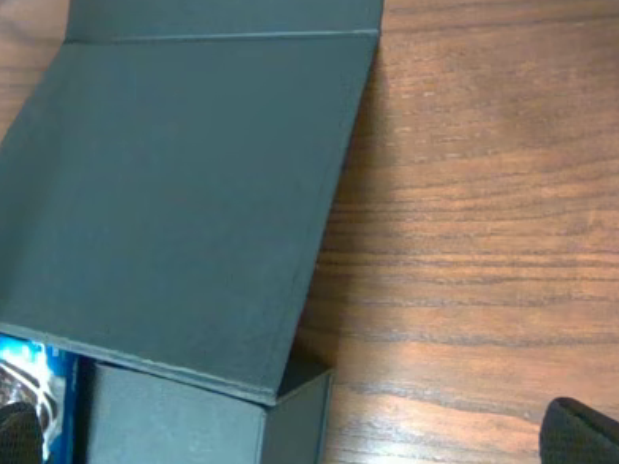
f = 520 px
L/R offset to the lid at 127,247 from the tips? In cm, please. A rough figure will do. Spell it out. seven centimetres left
